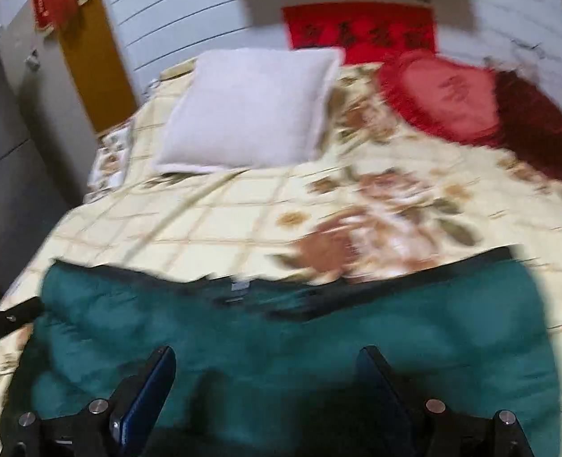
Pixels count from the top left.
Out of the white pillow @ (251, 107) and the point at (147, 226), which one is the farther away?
white pillow @ (251, 107)

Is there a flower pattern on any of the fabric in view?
Yes, the cream-coloured fabric has flowers on it.

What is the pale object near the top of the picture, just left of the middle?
It is a white, square pillow or cushion.

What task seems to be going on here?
A dark green piece of cloth or clothing seems to be being handled, perhaps to spread it out or fold it.

